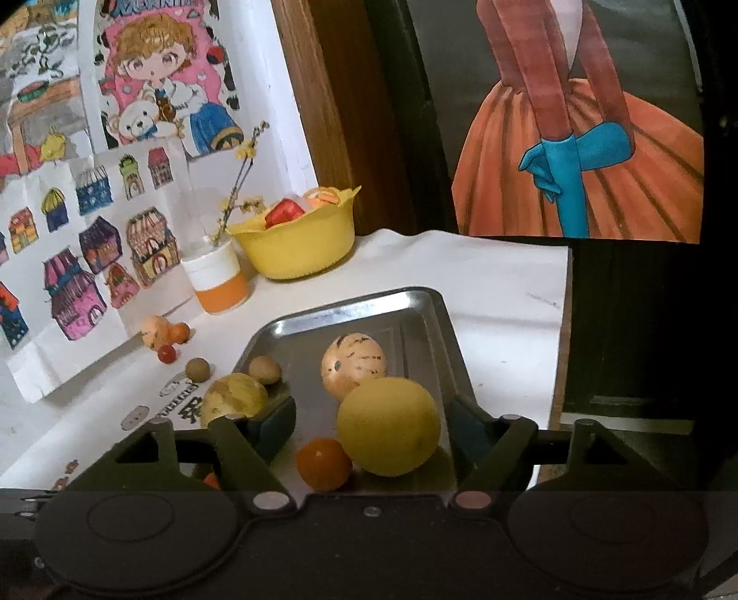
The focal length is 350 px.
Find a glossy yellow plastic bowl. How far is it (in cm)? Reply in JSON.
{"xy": [303, 246], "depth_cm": 46.7}
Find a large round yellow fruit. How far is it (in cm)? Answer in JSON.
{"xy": [388, 426], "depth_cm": 16.7}
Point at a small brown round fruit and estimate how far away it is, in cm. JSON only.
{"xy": [265, 369], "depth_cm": 29.3}
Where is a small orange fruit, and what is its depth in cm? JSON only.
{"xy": [324, 465], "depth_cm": 18.4}
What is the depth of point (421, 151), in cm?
71.1
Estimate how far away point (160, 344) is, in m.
0.407
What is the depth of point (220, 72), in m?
0.456
